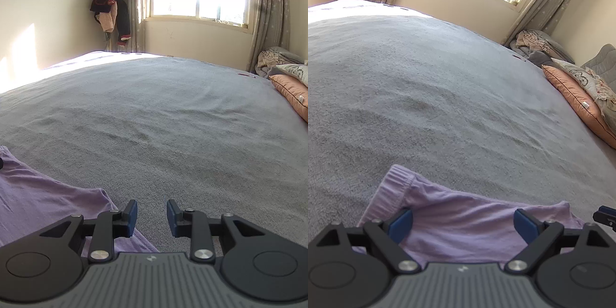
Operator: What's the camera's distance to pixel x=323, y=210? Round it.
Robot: 0.12 meters or so.
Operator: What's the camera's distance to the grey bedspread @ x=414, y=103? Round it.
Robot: 0.27 meters or so.
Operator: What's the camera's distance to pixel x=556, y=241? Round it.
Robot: 0.08 meters or so.
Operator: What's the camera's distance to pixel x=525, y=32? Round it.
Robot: 1.81 meters or so.
